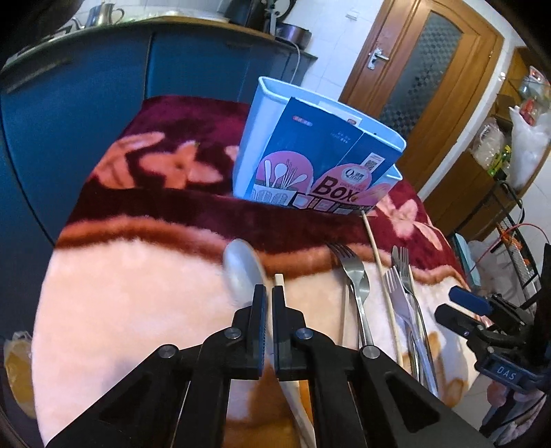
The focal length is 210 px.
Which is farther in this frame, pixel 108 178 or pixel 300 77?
pixel 300 77

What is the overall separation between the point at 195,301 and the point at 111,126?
50.8cm

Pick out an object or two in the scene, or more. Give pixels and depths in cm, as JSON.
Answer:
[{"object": "wooden door", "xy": [423, 90], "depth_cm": 86.0}, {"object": "spoon", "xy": [242, 272], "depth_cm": 15.3}]

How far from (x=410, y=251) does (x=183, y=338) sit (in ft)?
0.94

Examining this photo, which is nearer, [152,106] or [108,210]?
[108,210]

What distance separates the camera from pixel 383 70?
0.91 metres

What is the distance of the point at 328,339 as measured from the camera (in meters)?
0.07

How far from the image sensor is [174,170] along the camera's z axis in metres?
0.22

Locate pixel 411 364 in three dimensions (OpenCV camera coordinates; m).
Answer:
(0.135, 0.123, 0.143)

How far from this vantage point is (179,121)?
283mm

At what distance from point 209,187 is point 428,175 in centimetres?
161.5

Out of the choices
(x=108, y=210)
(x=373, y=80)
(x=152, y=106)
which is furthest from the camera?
(x=373, y=80)

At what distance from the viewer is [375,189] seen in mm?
216

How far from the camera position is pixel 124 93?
1.071 feet

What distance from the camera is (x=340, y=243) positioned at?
21.2 centimetres

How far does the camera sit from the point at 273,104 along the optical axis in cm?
13.5

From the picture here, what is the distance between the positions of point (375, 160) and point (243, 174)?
126 mm

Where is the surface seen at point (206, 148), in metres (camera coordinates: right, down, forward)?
(-0.084, -0.115, 0.254)
